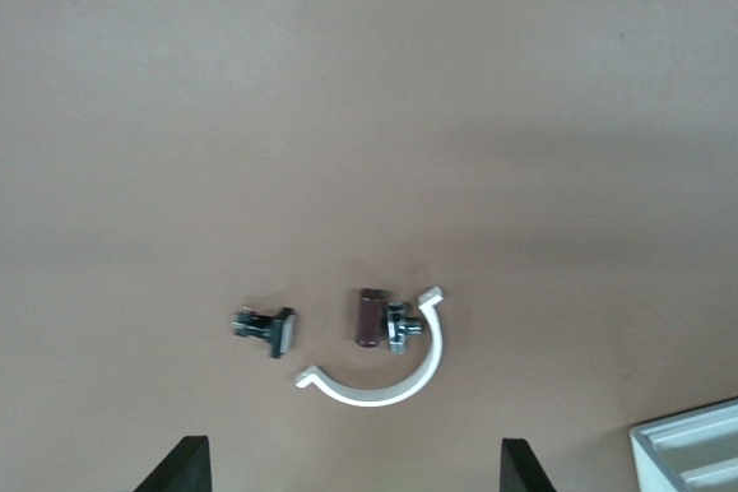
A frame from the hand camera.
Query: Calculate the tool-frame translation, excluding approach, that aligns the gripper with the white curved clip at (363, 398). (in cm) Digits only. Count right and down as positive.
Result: -1.7, 11.7
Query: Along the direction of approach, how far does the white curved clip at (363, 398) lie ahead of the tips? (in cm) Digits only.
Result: 41.8
